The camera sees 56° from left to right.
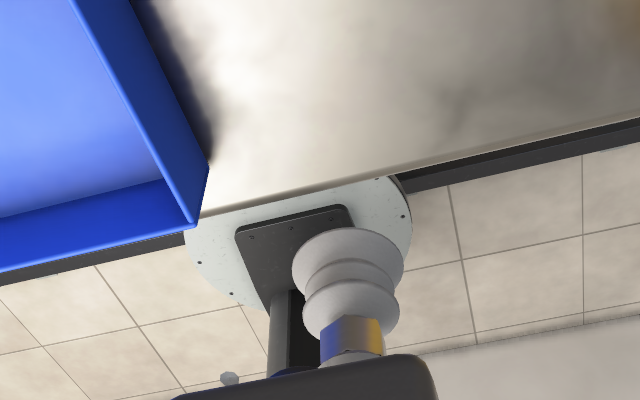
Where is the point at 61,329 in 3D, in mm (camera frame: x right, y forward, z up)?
(-720, 1678, -361)

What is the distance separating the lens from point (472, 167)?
1308 millimetres

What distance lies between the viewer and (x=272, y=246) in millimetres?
1135

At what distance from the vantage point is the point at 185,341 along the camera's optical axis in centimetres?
171.9

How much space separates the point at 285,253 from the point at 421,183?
37.1cm

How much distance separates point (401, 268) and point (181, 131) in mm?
163

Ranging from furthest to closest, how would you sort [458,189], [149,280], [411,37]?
[149,280] → [458,189] → [411,37]

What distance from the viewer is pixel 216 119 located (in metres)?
0.279

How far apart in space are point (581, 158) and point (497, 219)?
236 mm

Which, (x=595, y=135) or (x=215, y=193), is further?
(x=595, y=135)

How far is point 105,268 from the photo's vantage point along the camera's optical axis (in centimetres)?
153.4

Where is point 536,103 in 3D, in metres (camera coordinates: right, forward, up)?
(0.099, 0.277, 0.044)

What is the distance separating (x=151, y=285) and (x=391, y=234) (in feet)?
2.419

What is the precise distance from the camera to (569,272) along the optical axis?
5.156 ft

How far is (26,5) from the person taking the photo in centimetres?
24.1

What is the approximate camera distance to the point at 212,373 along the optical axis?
5.954ft

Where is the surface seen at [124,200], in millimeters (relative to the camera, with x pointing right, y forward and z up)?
(-94, 289, 0)

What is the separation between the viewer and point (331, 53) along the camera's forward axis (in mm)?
260

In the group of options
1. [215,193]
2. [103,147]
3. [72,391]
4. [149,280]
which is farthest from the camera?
[72,391]

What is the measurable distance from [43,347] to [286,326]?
0.953 meters

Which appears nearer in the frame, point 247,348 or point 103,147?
point 103,147

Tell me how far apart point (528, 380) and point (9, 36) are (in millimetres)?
1626
